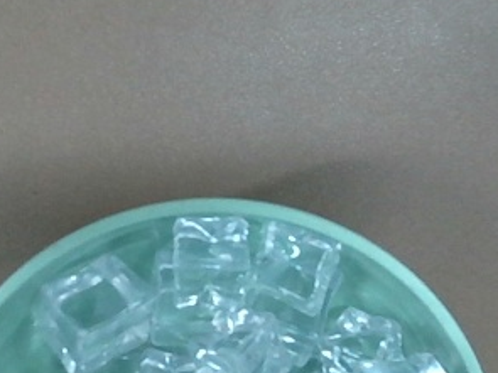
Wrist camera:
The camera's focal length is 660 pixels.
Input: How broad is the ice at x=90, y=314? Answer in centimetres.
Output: about 2.9 centimetres
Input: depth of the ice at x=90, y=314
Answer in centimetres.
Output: about 16.6 centimetres
